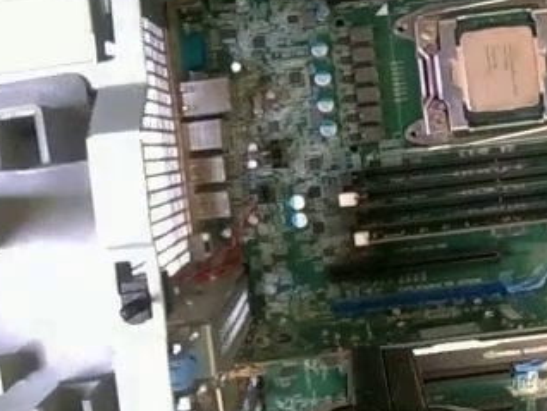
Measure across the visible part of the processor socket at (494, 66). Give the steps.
Physical size ≈ 7.3 cm
Edges: (487, 0), (502, 138)
Size in pixels = √((502 − 487)² + (138 − 0)²) = 139 px
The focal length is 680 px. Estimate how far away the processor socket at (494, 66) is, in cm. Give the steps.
Depth = focal length × physical size ÷ size in pixels = 680 × 7.3 ÷ 139 = 35.7 cm
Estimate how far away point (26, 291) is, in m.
0.374
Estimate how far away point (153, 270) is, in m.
0.209
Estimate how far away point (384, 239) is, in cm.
33.2
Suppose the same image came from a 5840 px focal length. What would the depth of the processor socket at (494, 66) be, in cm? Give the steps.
Depth = focal length × physical size ÷ size in pixels = 5840 × 7.3 ÷ 139 = 306.7 cm
